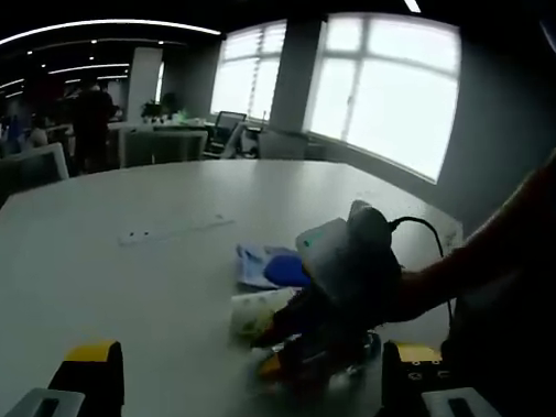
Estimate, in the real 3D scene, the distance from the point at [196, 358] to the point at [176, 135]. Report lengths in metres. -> 1.131
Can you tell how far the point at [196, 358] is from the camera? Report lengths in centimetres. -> 24.3
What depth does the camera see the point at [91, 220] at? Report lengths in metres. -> 0.476
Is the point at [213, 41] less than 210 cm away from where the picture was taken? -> No
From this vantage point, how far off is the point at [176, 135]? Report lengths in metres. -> 1.114
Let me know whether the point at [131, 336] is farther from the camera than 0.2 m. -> Yes
